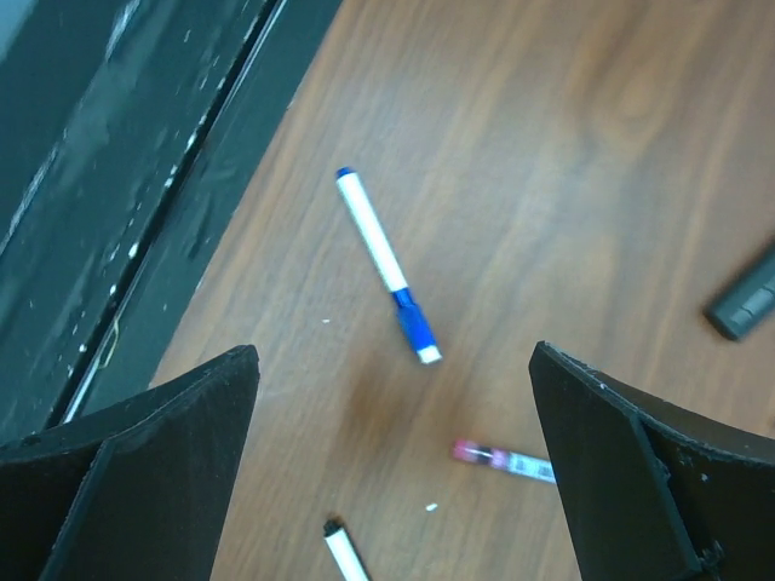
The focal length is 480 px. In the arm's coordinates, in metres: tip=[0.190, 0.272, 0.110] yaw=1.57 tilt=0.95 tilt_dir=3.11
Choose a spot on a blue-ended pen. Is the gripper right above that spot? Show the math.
Blue-ended pen: at (413, 321)
Going straight down, the gripper lands at: (387, 345)
Gap right in the image ≈ 0.012 m
Gap up in the image ≈ 0.012 m
Image right, in the arm's axes = (cos(yaw), sin(yaw)) = (cos(1.57), sin(1.57)) = (0.001, 1.000)
Image up, in the arm's axes = (-sin(yaw), cos(yaw)) = (-1.000, 0.001)
Move = gap right * image right + gap up * image up = 0.012 * (0.001, 1.000) + 0.012 * (-1.000, 0.001) = (-0.012, 0.012) m
Goal = tip + move = (0.190, 0.272) + (-0.012, 0.012) = (0.178, 0.284) m
Distance to move = sqrt((-0.012)^2 + 0.012^2) = 0.017 m
Lined up (within 0.02 m)? 0.017 < 0.02, so yes
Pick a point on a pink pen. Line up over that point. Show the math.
Pink pen: at (512, 462)
Going straight down, the gripper lands at: (387, 345)
Gap right in the image ≈ 0.063 m
Gap up in the image ≈ -0.060 m
Image right, in the arm's axes = (cos(yaw), sin(yaw)) = (cos(1.57), sin(1.57)) = (0.001, 1.000)
Image up, in the arm's axes = (-sin(yaw), cos(yaw)) = (-1.000, 0.001)
Move = gap right * image right + gap up * image up = 0.063 * (0.001, 1.000) + (-0.060) * (-1.000, 0.001) = (0.060, 0.063) m
Goal = tip + move = (0.190, 0.272) + (0.060, 0.063) = (0.250, 0.335) m
Distance to move = sqrt(0.060^2 + 0.063^2) = 0.087 m
Already lined up (within 0.02 m)? 0.087 >= 0.02, so no
